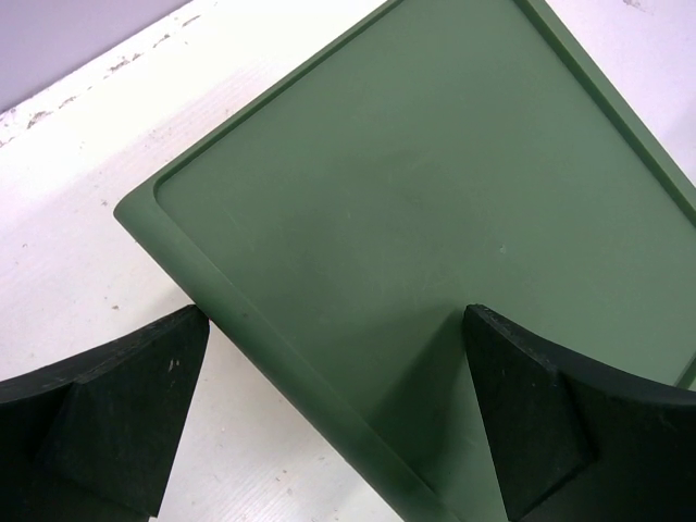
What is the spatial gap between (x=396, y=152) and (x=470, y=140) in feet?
0.100

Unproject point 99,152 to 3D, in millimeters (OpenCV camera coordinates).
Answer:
(-194, -88, 325)

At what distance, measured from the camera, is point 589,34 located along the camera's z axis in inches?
18.17

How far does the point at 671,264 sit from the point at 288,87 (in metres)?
0.170

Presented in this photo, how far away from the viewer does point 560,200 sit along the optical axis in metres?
0.165

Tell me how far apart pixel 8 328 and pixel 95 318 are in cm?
5.6

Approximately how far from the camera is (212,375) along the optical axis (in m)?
0.328

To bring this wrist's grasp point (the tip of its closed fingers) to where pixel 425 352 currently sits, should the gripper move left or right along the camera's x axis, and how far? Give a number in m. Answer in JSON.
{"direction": "right", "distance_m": 0.031}

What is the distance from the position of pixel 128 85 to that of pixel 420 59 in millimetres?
280

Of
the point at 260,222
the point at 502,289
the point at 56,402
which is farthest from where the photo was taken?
the point at 502,289

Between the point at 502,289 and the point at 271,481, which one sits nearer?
the point at 502,289

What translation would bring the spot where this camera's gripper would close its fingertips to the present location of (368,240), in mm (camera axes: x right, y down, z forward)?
(12, -25, -6)

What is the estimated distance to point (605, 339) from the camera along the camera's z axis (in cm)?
16.4

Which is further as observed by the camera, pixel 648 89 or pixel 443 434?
pixel 648 89

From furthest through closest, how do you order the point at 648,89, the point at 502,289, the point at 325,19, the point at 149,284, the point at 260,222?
the point at 648,89 → the point at 325,19 → the point at 149,284 → the point at 502,289 → the point at 260,222

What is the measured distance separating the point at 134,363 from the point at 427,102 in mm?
127

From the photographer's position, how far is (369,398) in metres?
0.138

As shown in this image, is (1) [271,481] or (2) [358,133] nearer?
(2) [358,133]

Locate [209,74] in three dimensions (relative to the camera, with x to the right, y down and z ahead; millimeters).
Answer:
(-118, -161, 353)

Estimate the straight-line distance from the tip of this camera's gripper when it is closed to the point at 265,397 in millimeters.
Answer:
215

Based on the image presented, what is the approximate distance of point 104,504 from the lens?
89 mm

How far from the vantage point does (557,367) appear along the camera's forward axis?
87 mm

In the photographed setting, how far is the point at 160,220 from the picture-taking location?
12.7cm

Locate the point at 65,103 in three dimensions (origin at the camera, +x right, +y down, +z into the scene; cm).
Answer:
(-22.0, -12.5, 32.3)

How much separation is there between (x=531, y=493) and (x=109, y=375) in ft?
0.318

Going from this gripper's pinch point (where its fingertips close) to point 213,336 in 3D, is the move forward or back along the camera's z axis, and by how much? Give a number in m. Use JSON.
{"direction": "forward", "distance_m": 0.183}

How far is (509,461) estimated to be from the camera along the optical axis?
0.108 metres
